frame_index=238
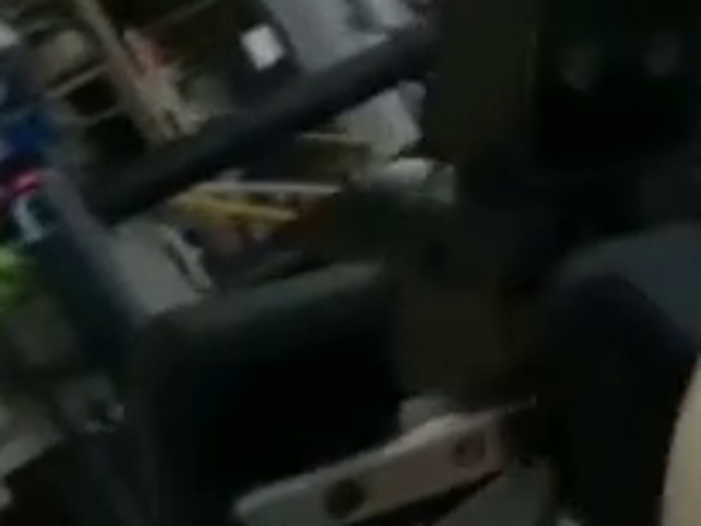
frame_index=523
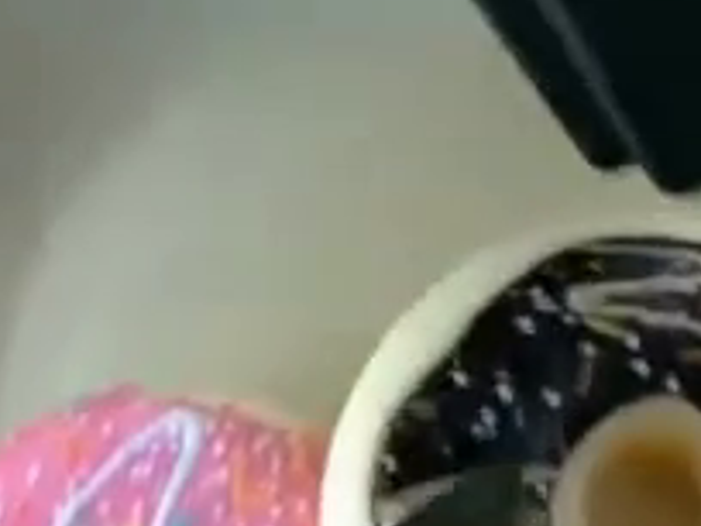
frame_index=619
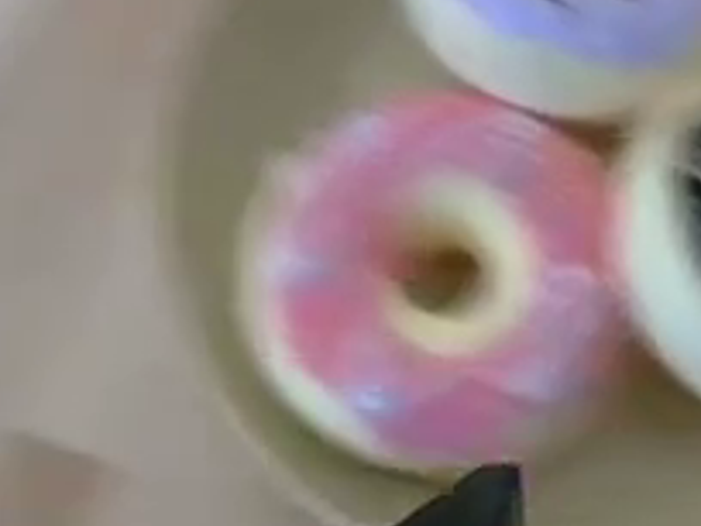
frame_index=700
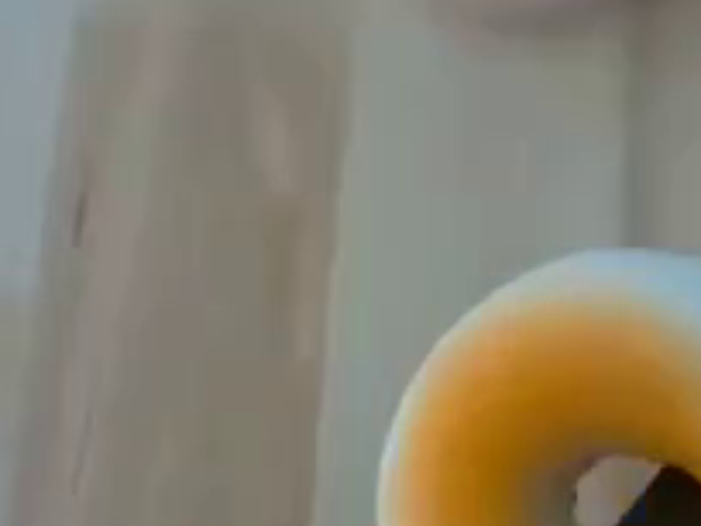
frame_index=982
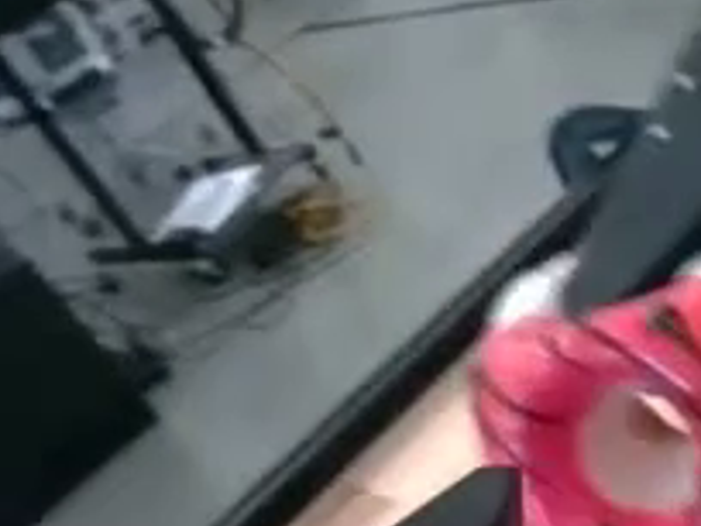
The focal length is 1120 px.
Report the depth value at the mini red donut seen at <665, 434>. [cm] About 11.7 centimetres.
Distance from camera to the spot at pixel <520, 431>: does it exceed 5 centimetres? Yes.
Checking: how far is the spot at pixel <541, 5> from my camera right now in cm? About 398.0 centimetres.
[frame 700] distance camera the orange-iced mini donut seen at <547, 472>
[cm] About 11.1 centimetres.
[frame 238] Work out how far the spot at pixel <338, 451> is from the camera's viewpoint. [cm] About 17.4 centimetres.
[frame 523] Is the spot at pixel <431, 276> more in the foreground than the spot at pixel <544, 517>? No.
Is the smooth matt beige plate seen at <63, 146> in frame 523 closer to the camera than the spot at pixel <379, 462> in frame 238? No.
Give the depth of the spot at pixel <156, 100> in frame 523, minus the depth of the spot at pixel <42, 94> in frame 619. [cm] -8.7 centimetres.
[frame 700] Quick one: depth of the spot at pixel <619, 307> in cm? About 10.4 centimetres.
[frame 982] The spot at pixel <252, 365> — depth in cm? About 280.8 centimetres.
